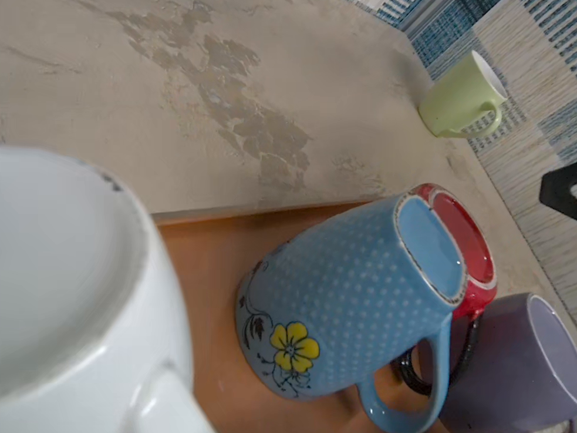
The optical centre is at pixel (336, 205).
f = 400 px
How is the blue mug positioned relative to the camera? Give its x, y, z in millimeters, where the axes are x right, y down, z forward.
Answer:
(17, 38, 171)
